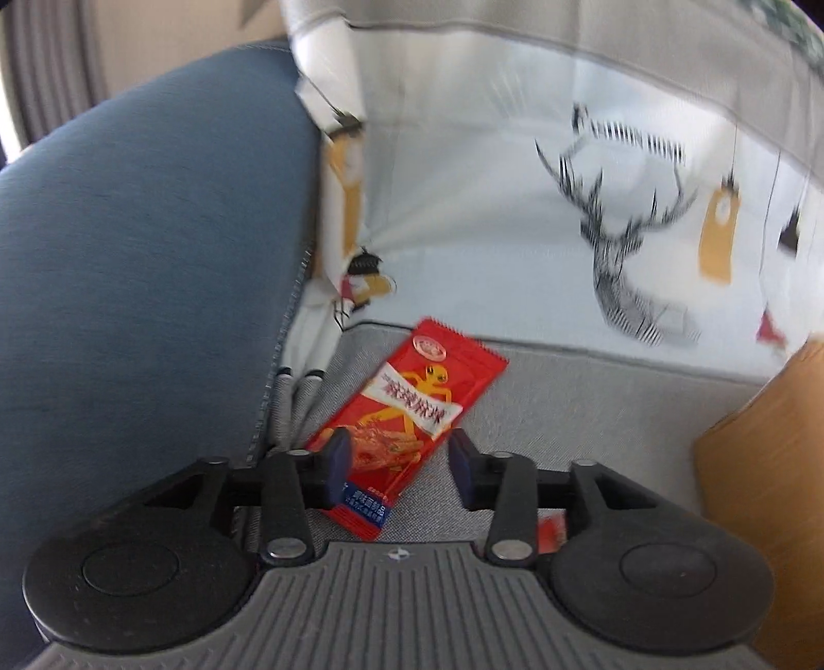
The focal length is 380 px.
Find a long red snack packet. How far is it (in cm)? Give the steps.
Position in the image: (433, 378)
Edge pixels: (358, 393), (433, 450)
Apparent size = sqrt((433 - 358)**2 + (450 - 393)**2) = 94 px
Real size ~ 5.4 cm
Distance = focal length * real size / apparent size = 380 * 5.4 / 94 = 21.8 cm
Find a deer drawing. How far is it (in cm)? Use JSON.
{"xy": [650, 319], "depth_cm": 29.7}
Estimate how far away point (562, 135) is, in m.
0.28
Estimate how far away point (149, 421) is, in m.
0.09
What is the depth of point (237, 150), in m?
0.16
